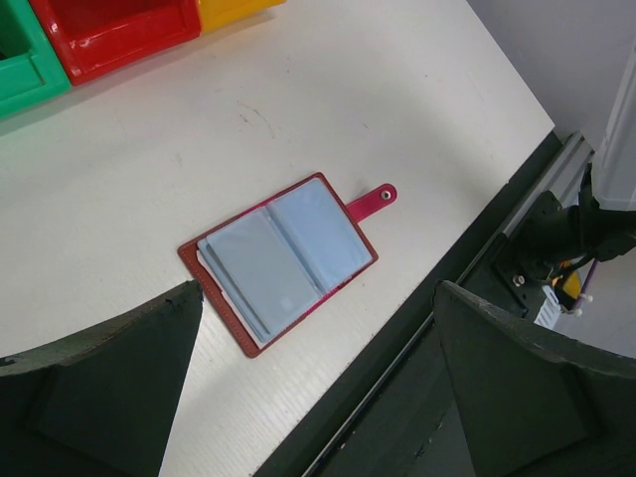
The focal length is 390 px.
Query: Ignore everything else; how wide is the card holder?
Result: 99 mm
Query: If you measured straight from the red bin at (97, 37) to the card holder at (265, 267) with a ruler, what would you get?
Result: 205 mm
